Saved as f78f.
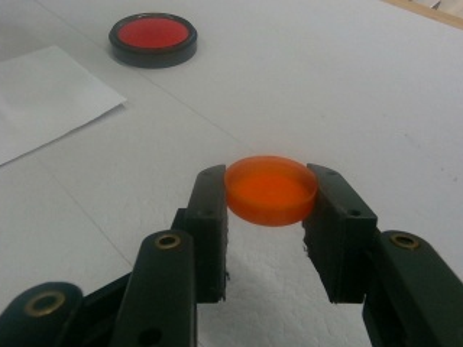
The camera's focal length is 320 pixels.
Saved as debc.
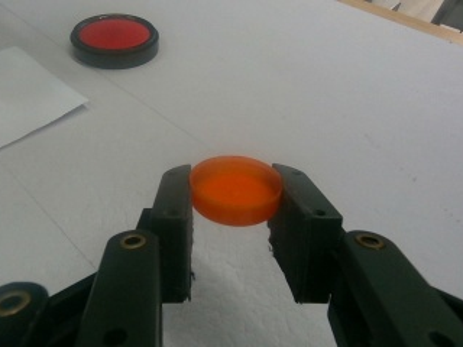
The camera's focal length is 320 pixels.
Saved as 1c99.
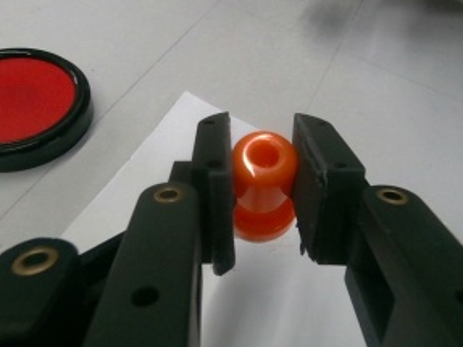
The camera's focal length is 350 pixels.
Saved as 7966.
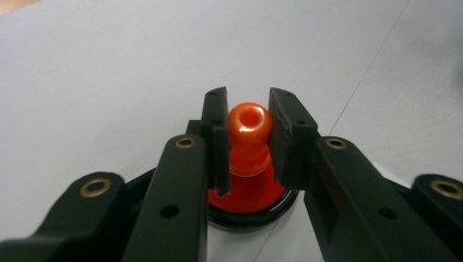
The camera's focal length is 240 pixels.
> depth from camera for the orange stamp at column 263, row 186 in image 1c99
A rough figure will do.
Roughly 4 inches.
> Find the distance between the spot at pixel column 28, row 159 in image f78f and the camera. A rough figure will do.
That's 7 inches.
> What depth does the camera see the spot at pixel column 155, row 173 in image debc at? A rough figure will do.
Estimated at 7 inches.
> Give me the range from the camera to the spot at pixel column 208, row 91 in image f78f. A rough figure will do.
Around 9 inches.
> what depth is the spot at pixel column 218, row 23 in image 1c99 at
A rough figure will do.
It's about 9 inches away.
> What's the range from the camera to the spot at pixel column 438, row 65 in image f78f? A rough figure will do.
Looks like 11 inches.
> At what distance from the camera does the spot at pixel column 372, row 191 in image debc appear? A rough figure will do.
Estimated at 7 inches.
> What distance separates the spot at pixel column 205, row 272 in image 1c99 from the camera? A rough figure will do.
6 inches or so.
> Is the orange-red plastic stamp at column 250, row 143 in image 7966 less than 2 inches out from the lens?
no
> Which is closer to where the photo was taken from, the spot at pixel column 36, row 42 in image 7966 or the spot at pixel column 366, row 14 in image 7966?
Pretty sure it's the spot at pixel column 36, row 42 in image 7966.
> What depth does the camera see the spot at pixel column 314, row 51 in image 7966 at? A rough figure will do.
8 inches.
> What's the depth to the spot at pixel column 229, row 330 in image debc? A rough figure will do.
It's roughly 5 inches from the lens.
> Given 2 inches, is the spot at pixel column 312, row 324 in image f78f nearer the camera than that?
no
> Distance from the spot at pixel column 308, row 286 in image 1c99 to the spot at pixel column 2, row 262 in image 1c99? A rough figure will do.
I get 5 inches.
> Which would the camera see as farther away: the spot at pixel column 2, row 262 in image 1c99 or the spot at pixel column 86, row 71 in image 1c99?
The more distant is the spot at pixel column 86, row 71 in image 1c99.
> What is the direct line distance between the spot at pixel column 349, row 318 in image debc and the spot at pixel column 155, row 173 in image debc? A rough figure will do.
roughly 5 inches
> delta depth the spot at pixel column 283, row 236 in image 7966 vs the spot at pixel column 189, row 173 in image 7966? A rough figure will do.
2 inches behind.
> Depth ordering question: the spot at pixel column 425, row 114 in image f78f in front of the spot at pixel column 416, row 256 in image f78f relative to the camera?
no
